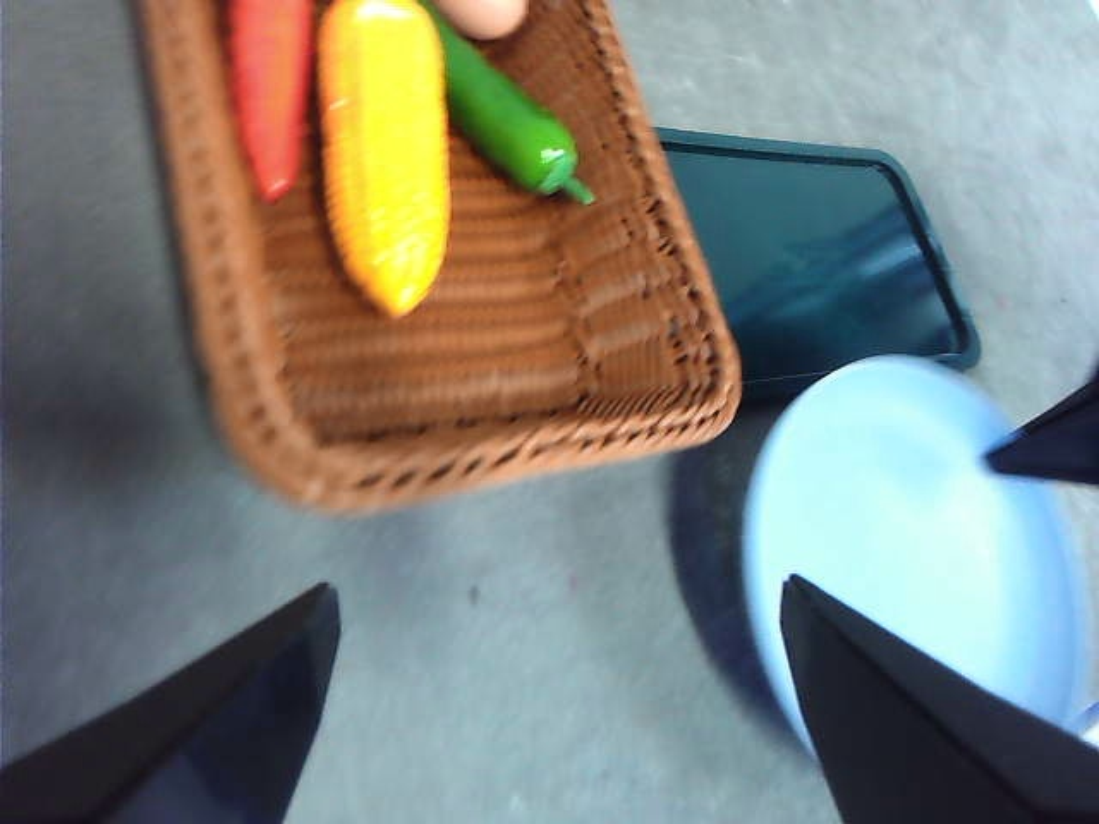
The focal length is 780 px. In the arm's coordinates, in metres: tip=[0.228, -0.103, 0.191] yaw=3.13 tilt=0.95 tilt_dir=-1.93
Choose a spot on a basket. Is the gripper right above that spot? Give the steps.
Basket: pixel (267, 421)
Spot straight below the gripper: (338, 734)
Gap right in the picture ≈ -0.045 m
Gap up in the picture ≈ 0.072 m
Picture right, in the arm's axes = (cos(yaw), sin(yaw)) = (cos(3.13), sin(3.13)) = (-1.000, 0.012)
Picture up, in the arm's axes = (-sin(yaw), cos(yaw)) = (-0.012, -1.000)
Move = gap right * picture right + gap up * picture up = -0.045 * (-1.000, 0.012) + 0.072 * (-0.012, -1.000) = (0.044, -0.073) m
Goal = tip + move = (0.228, -0.103) + (0.044, -0.073) = (0.272, -0.176) m
Distance to move = sqrt(0.044^2 + (-0.073)^2) = 0.085 m
Lined up (within 0.02 m)? 0.085 >= 0.02, so no
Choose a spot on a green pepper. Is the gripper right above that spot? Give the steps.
Green pepper: pixel (502, 117)
Spot straight below the gripper: (338, 734)
Gap right in the picture ≈ 0.024 m
Gap up in the picture ≈ 0.246 m
Picture right, in the arm's axes = (cos(yaw), sin(yaw)) = (cos(3.13), sin(3.13)) = (-1.000, 0.012)
Picture up, in the arm's axes = (-sin(yaw), cos(yaw)) = (-0.012, -1.000)
Move = gap right * picture right + gap up * picture up = 0.024 * (-1.000, 0.012) + 0.246 * (-0.012, -1.000) = (-0.027, -0.246) m
Goal = tip + move = (0.228, -0.103) + (-0.027, -0.246) = (0.201, -0.349) m
Distance to move = sqrt((-0.027)^2 + (-0.246)^2) = 0.247 m
Lined up (within 0.02 m)? 0.247 >= 0.02, so no
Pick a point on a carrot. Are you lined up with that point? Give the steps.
Carrot: pixel (272, 88)
Spot straight below the gripper: (338, 734)
Gap right in the picture ≈ -0.067 m
Gap up in the picture ≈ 0.218 m
Picture right, in the arm's axes = (cos(yaw), sin(yaw)) = (cos(3.13), sin(3.13)) = (-1.000, 0.012)
Picture up, in the arm's axes = (-sin(yaw), cos(yaw)) = (-0.012, -1.000)
Move = gap right * picture right + gap up * picture up = -0.067 * (-1.000, 0.012) + 0.218 * (-0.012, -1.000) = (0.064, -0.219) m
Goal = tip + move = (0.228, -0.103) + (0.064, -0.219) = (0.292, -0.322) m
Distance to move = sqrt(0.064^2 + (-0.219)^2) = 0.228 m
Lined up (within 0.02 m)? 0.228 >= 0.02, so no
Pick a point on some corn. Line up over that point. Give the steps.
Corn: pixel (387, 145)
Spot straight below the gripper: (338, 734)
Gap right in the picture ≈ -0.024 m (measured parallel to the ground, though from here the point appears right of the landing spot)
Gap up in the picture ≈ 0.194 m
Picture right, in the arm's axes = (cos(yaw), sin(yaw)) = (cos(3.13), sin(3.13)) = (-1.000, 0.012)
Picture up, in the arm's axes = (-sin(yaw), cos(yaw)) = (-0.012, -1.000)
Move = gap right * picture right + gap up * picture up = -0.024 * (-1.000, 0.012) + 0.194 * (-0.012, -1.000) = (0.022, -0.194) m
Goal = tip + move = (0.228, -0.103) + (0.022, -0.194) = (0.250, -0.297) m
Distance to move = sqrt(0.022^2 + (-0.194)^2) = 0.195 m
Lined up before the move (within 0.02 m)? 0.195 >= 0.02, so no
